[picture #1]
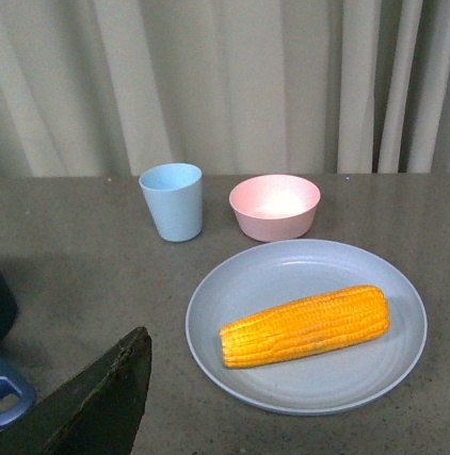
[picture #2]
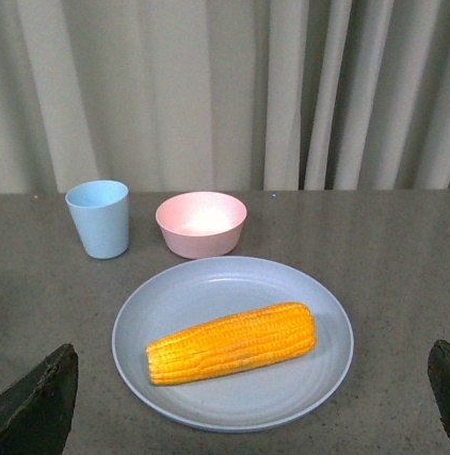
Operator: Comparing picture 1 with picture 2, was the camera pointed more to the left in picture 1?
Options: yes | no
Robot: yes
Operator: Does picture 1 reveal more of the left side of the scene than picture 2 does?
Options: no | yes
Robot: yes
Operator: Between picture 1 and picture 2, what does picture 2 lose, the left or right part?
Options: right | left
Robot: left
